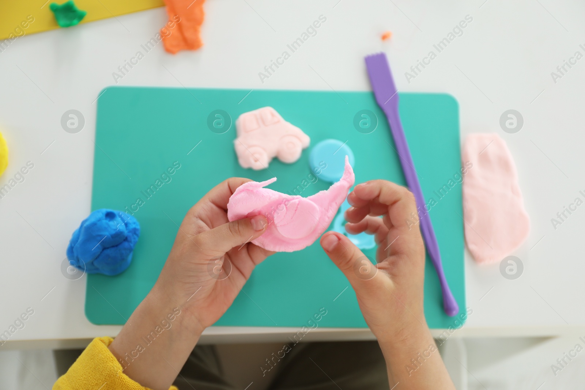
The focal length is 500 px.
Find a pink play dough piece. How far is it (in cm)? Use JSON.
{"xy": [491, 200], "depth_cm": 37.2}
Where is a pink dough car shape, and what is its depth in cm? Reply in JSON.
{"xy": [267, 139], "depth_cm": 36.8}
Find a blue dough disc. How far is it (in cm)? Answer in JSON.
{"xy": [330, 159], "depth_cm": 37.2}
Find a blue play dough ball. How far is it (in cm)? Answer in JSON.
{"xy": [104, 242], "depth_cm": 33.6}
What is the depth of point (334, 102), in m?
0.384
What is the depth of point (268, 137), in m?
0.368
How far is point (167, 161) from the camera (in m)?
0.373
